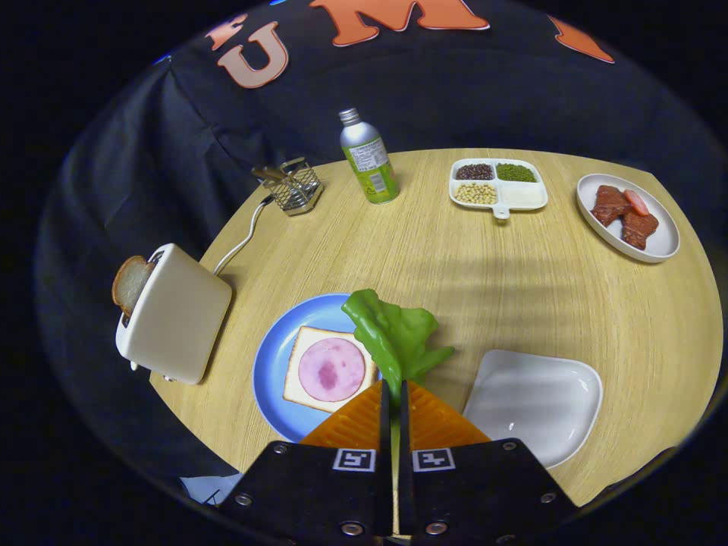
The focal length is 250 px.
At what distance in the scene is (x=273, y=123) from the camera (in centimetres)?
71.0

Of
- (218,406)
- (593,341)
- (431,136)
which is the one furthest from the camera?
(431,136)

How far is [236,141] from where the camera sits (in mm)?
768

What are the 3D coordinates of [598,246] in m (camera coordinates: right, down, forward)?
(0.315, -0.047, 0.224)

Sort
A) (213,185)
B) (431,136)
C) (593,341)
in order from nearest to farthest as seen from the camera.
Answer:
(593,341), (431,136), (213,185)

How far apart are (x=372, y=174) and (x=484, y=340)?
31.8 centimetres

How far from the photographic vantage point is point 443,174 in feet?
1.390

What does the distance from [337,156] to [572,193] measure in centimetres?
73.5

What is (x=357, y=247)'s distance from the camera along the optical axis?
38.1 centimetres

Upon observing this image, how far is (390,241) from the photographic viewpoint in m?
0.363

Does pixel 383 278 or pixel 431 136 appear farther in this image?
pixel 431 136

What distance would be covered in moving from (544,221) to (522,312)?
170 mm

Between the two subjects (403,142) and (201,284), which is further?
(403,142)

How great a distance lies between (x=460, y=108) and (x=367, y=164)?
1.125ft

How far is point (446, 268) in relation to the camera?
0.987 ft

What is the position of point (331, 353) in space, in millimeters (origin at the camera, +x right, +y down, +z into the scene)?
(-36, 98, 252)

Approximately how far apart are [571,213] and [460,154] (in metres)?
0.287

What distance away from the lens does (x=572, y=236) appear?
0.823ft

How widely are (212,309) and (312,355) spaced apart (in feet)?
0.752

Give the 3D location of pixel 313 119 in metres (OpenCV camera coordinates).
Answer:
(-0.180, -0.558, 0.639)

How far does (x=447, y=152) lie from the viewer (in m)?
0.478

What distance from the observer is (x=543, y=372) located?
17.2 cm

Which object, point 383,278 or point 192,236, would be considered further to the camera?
point 192,236
